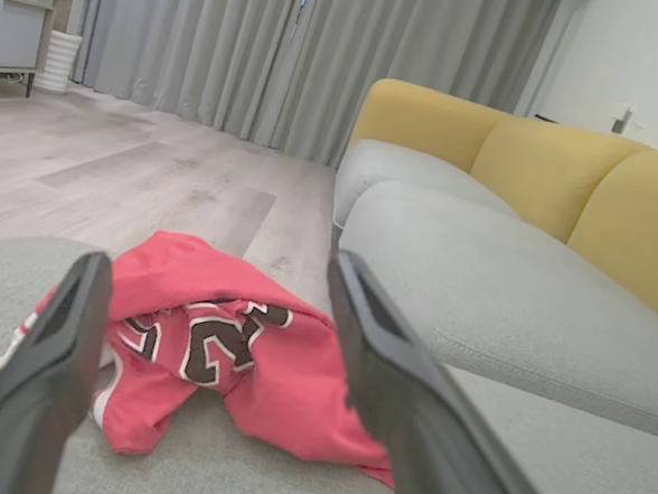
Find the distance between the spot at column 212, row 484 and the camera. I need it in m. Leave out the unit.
0.266

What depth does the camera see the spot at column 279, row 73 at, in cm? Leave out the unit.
360.7

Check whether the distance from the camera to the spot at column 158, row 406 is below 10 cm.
No

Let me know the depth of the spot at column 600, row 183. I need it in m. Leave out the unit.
1.710

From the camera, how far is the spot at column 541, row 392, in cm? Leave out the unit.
70.6

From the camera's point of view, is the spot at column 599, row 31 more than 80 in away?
Yes

